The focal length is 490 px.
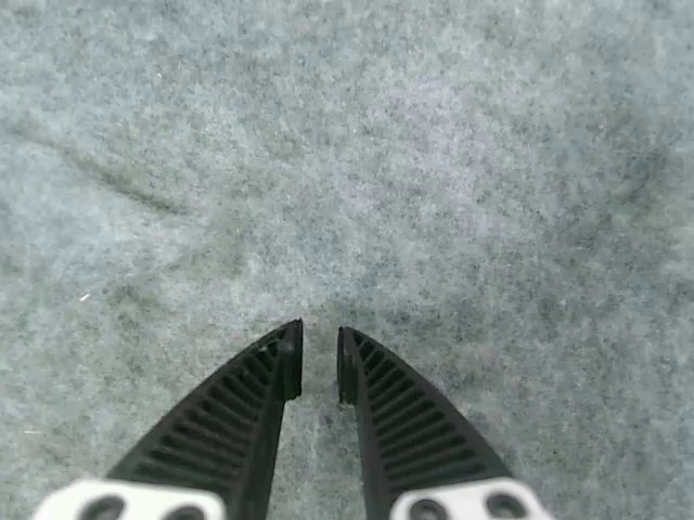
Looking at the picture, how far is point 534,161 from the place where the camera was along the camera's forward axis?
0.147 meters

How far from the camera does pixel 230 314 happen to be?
0.459ft

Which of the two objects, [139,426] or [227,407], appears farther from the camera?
[139,426]

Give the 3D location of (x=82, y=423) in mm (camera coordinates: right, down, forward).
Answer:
(-76, 45, 136)

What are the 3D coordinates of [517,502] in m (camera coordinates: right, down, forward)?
(0.024, 0.036, 0.073)

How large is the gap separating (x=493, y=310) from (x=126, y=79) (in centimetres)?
12.8

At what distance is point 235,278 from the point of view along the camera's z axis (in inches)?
5.55

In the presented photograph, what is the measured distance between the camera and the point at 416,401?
0.331ft

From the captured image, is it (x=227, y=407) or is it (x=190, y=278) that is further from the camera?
(x=190, y=278)

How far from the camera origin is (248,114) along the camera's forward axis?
14.6 centimetres

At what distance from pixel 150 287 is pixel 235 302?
0.025 meters

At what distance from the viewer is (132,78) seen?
146 mm

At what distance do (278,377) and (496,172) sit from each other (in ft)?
0.289

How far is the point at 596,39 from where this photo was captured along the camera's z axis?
0.151 meters

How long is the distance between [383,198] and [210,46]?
70mm

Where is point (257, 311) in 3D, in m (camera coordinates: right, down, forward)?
(-0.029, 0.014, 0.140)

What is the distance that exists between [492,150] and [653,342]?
0.073m

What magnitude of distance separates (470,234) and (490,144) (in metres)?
0.028

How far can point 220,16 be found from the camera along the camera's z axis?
0.149m

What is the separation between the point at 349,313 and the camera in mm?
141

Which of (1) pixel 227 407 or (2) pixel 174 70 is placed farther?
(2) pixel 174 70
